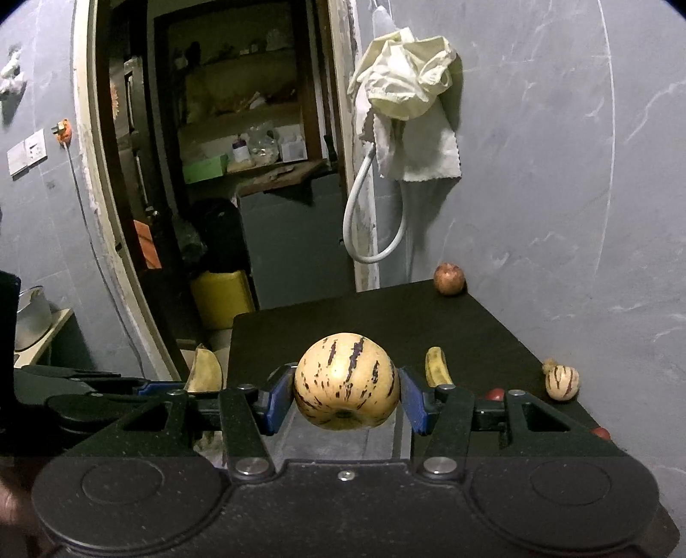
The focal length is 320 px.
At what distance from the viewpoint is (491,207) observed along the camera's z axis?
49.9 centimetres

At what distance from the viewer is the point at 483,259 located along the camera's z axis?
0.562 m

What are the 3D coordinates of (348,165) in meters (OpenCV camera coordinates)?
(0.003, -0.357, 0.833)

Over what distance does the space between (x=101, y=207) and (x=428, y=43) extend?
87.6 cm

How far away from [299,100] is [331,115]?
0.309 meters

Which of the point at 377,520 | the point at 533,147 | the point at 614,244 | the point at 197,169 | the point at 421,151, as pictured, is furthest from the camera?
the point at 197,169

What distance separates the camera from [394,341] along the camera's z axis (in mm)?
523

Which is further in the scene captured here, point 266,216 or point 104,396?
point 266,216

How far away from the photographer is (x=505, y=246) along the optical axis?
48.9 centimetres

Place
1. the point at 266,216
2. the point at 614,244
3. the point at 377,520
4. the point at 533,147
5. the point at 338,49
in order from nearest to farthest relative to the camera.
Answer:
the point at 377,520
the point at 614,244
the point at 533,147
the point at 338,49
the point at 266,216

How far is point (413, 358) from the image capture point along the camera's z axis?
0.486m

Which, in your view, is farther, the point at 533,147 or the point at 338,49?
the point at 338,49

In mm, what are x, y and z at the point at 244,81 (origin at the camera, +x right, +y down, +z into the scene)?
(-650, -1346, 1614)

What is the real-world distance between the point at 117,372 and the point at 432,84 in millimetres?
1202

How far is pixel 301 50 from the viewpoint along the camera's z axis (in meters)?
1.531

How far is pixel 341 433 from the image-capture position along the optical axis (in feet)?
1.228

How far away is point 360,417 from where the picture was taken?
0.419ft

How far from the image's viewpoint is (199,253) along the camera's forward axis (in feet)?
5.274

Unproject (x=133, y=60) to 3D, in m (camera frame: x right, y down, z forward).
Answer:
(-1.020, -1.120, 0.949)

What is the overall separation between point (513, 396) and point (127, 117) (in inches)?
68.76

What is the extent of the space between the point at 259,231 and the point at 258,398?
3.819ft

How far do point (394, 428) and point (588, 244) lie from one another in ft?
1.107

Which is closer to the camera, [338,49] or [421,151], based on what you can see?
[421,151]
